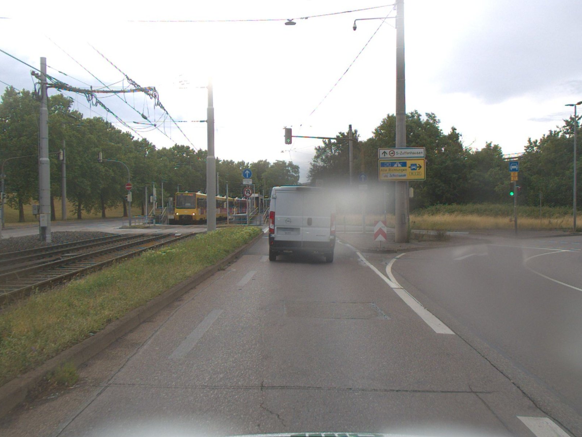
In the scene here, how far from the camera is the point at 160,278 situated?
11015 millimetres

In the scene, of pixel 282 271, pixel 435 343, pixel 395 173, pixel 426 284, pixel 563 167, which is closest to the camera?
pixel 435 343

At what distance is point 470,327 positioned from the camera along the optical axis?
7804mm

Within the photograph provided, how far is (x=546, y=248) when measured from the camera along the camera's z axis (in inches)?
1045

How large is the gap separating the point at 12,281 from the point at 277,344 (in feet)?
30.8

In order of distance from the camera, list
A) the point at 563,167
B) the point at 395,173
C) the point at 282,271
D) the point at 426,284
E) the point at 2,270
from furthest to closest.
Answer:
the point at 563,167 > the point at 395,173 > the point at 2,270 > the point at 282,271 > the point at 426,284

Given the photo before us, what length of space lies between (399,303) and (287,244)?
24.9ft

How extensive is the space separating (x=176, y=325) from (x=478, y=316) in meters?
4.37

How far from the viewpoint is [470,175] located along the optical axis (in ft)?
222

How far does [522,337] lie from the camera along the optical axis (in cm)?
728

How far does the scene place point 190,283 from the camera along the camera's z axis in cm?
1120

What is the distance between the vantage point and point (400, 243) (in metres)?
25.7

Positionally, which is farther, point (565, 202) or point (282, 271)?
point (565, 202)

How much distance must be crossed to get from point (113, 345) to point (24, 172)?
72898mm

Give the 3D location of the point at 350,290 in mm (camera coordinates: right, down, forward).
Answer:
(1146, 1300, 11209)

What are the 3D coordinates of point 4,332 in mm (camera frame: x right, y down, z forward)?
(-2854, 1080, 5929)

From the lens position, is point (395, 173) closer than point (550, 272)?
No

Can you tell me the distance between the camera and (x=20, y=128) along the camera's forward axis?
2914 inches

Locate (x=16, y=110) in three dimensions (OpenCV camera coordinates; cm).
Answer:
(-3501, -1309, 7581)

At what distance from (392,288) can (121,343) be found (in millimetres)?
6243

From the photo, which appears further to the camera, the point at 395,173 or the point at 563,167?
the point at 563,167

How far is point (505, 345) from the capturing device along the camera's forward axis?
6.77 m

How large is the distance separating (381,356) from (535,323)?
3.15 meters
